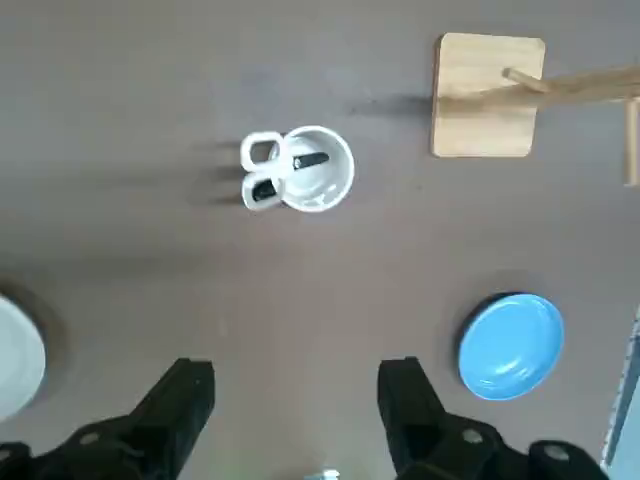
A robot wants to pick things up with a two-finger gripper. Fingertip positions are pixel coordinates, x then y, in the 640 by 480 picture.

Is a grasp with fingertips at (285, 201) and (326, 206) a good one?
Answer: No

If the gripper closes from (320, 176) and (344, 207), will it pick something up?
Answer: Yes

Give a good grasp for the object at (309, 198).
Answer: [[287, 222], [299, 181]]

